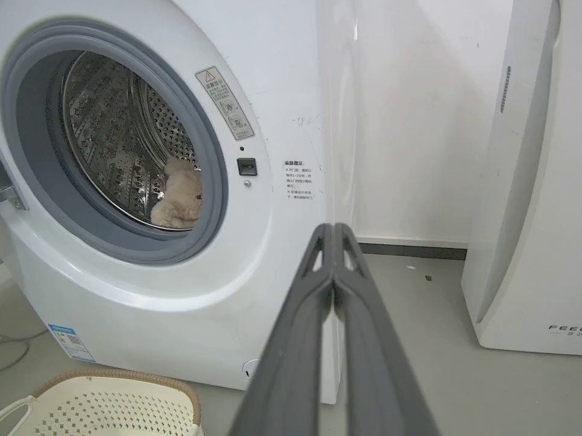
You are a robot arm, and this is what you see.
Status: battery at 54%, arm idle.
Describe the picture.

A gripper points toward an open white front-loading washing machine with a soft beige item inside, beside a perforated basket on a grey floor and another white appliance.

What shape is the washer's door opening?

The door opening is round.

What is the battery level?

54%

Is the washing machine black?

No, the washing machine is white.

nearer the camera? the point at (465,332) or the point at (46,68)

the point at (46,68)

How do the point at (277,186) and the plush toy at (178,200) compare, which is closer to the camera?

the point at (277,186)

